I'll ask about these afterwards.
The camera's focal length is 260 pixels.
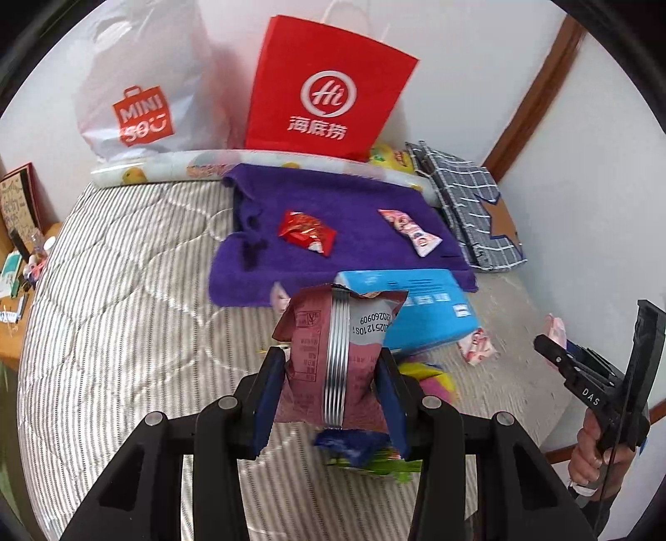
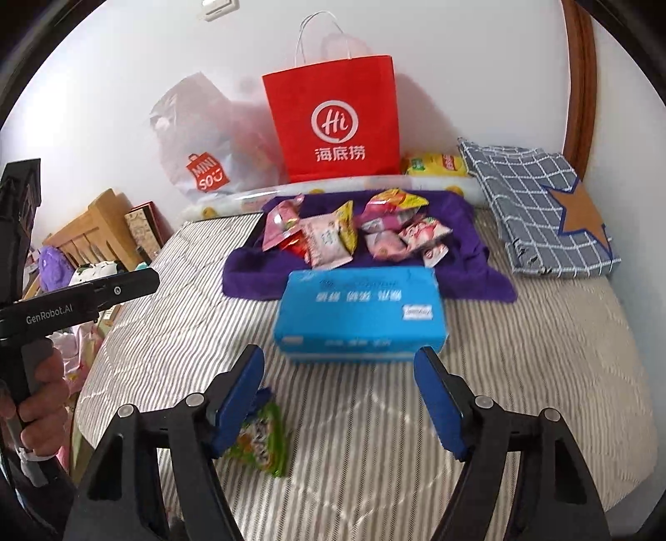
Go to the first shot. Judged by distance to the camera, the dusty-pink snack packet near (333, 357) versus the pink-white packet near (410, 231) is closer.
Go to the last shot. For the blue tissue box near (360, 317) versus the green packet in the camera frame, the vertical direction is up.
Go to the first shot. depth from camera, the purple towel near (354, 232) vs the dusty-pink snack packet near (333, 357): farther
